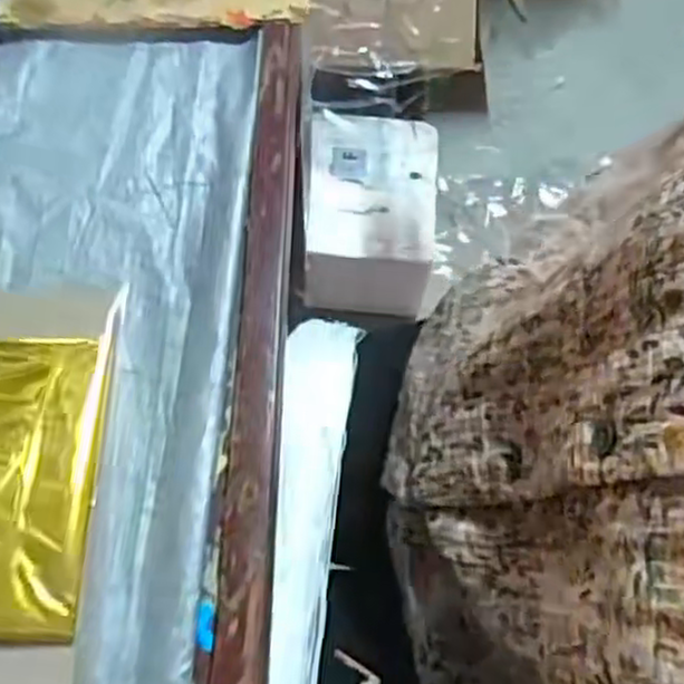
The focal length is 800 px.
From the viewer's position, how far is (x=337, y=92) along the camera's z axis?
41.33 inches

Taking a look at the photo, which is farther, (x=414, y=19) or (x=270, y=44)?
(x=414, y=19)

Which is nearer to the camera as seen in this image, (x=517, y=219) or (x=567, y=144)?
(x=517, y=219)

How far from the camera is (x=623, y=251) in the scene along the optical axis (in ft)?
0.939

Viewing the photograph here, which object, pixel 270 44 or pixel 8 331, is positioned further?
pixel 270 44

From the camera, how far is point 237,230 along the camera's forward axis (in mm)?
415

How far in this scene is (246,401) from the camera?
1.246ft

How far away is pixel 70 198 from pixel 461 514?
0.864 ft

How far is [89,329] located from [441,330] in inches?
7.76

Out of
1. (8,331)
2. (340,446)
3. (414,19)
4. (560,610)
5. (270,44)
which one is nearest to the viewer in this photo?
(560,610)

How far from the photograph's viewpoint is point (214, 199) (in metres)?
0.426

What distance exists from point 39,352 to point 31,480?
6.4cm

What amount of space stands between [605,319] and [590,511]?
0.067 metres

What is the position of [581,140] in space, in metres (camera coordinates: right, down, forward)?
(0.436, -0.369, 1.456)

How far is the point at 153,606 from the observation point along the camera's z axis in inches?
13.74

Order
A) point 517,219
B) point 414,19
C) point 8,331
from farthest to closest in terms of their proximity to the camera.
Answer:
point 517,219 → point 414,19 → point 8,331

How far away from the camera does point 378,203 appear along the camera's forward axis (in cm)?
108.7

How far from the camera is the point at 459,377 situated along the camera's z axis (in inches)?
16.20

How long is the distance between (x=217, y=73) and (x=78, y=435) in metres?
0.223

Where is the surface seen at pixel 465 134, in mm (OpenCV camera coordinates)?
(210, -352, 1344)

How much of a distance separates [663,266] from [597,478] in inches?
2.87

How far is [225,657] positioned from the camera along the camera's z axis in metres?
0.338

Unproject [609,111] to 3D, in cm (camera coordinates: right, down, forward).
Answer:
(50.2, -43.5, 149.9)
